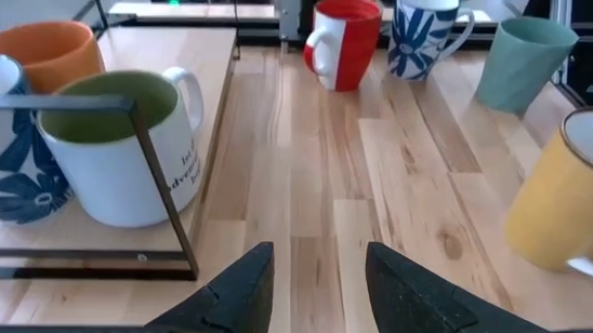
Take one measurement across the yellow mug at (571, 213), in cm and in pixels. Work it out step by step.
True size ≈ 12.7 cm
Edge pixels: (571, 114), (571, 267)
Size in the image = 267 − 114 = 153 px
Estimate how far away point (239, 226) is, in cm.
34.3
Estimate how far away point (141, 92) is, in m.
0.27
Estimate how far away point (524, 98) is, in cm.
46.5
